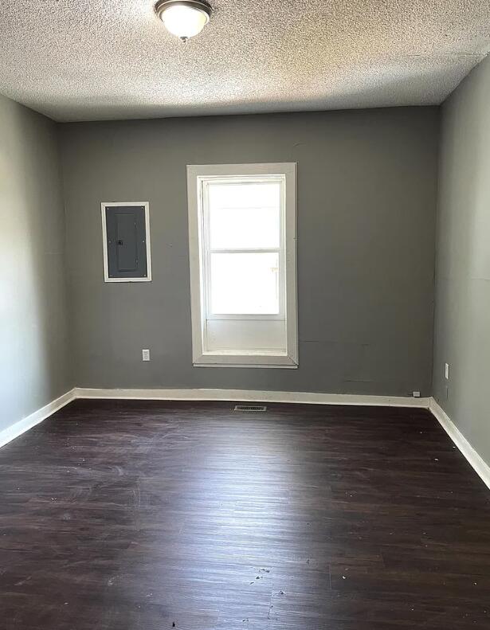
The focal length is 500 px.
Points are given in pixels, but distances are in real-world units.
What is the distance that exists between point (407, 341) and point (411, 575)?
2.38 meters

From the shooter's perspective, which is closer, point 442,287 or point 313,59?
point 313,59

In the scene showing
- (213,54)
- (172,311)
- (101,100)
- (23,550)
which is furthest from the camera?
(172,311)

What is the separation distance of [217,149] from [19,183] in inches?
62.5

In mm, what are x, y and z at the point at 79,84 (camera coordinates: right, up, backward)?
(-1110, 1543, -3354)

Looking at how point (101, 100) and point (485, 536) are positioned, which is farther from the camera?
point (101, 100)

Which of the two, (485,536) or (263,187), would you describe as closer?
(485,536)

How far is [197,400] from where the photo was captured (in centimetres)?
442

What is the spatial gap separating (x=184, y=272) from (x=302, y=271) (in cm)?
102

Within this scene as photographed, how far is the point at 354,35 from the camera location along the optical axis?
2.62 meters

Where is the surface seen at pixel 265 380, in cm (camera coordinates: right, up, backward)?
(18, -57, -437)

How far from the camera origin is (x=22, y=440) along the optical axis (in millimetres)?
3576

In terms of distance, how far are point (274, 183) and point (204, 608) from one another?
3.30 metres

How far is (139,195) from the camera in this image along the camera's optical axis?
4.34m

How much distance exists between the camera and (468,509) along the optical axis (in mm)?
2533

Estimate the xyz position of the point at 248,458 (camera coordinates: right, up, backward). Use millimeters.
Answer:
(25, -910, -3176)

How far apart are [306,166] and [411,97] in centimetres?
92

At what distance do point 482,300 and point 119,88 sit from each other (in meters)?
2.75

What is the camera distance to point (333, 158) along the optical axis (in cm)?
410

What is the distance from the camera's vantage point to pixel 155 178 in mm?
4305

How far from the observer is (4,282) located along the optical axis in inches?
141

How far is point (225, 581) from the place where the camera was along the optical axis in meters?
2.02

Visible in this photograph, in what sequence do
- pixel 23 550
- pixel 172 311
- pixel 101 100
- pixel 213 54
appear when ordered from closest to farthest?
pixel 23 550 < pixel 213 54 < pixel 101 100 < pixel 172 311
